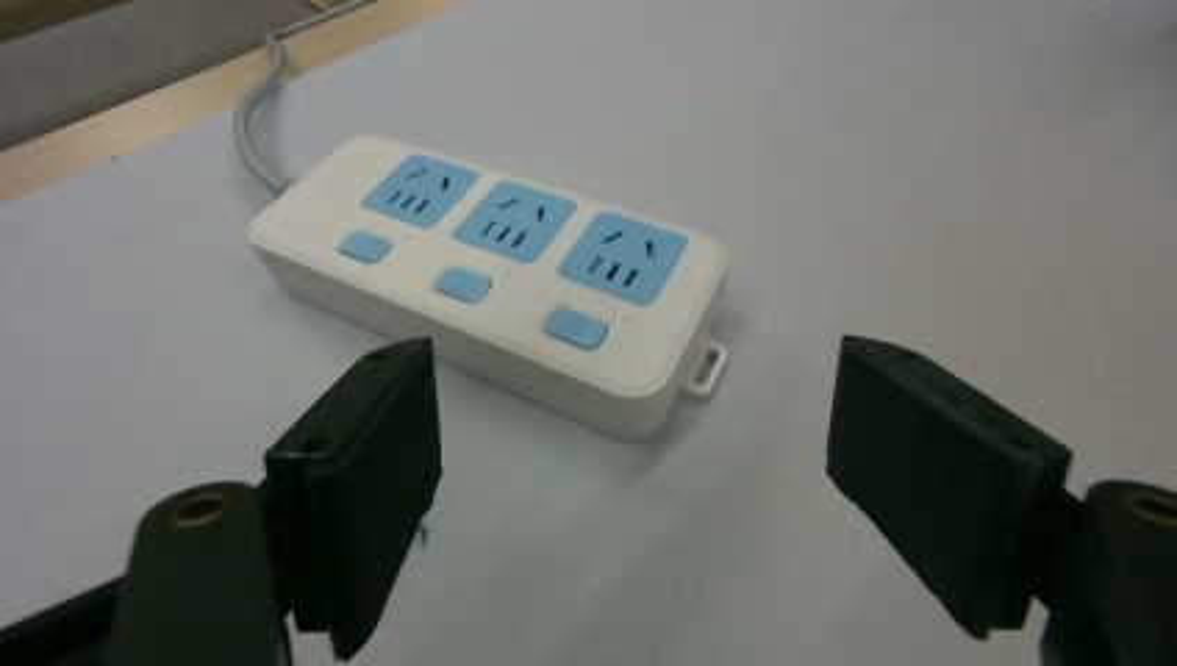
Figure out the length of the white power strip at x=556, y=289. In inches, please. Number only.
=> 7.0
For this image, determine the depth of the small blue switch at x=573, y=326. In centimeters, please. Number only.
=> 18.4
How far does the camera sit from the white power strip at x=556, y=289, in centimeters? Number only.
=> 19.3
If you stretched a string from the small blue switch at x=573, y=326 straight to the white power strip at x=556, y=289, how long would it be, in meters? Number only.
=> 0.016
